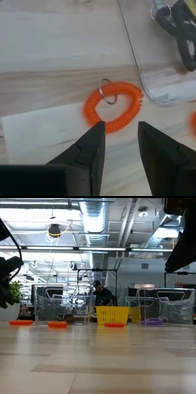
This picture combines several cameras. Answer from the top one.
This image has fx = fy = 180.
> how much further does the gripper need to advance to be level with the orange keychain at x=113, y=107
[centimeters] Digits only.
5.7
